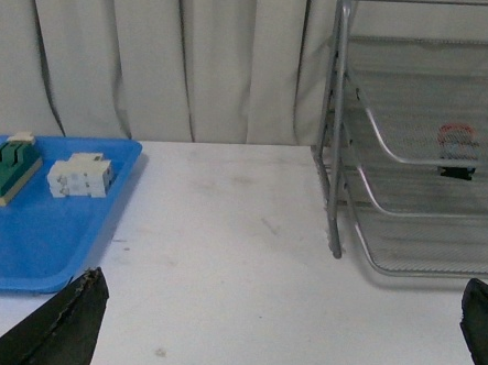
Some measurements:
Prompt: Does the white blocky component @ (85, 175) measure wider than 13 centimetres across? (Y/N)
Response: N

